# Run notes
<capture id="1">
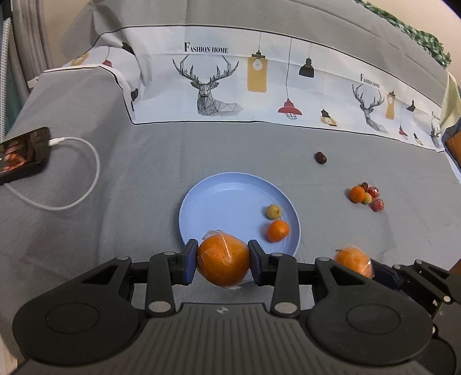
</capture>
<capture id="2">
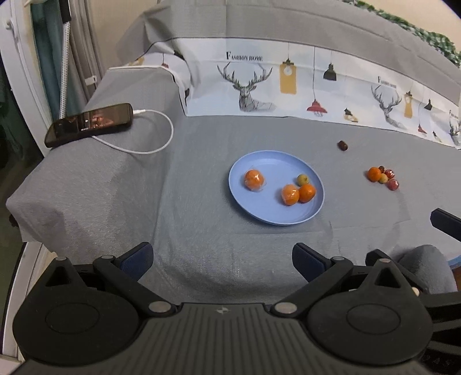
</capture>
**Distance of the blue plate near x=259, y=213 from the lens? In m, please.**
It's roughly 0.391 m from the lens.

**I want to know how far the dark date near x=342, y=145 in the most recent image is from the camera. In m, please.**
About 0.527 m.

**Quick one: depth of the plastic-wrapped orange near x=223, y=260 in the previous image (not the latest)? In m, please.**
0.120 m, roughly.

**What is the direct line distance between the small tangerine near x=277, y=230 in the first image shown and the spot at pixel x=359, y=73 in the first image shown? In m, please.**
roughly 0.674 m

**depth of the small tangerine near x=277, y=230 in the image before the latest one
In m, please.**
The camera is 0.323 m from the small tangerine near x=277, y=230 in the image before the latest one.

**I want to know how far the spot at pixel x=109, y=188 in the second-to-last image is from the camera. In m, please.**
Close to 0.347 m.

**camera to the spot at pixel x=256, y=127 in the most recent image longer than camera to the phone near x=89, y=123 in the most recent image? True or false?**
True.

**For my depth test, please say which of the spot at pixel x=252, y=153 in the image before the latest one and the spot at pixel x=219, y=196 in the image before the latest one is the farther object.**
The spot at pixel x=252, y=153 in the image before the latest one, I'd say.

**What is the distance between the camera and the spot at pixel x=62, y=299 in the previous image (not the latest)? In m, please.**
Maybe 0.052 m.

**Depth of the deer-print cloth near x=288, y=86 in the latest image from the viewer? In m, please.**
Approximately 0.656 m.

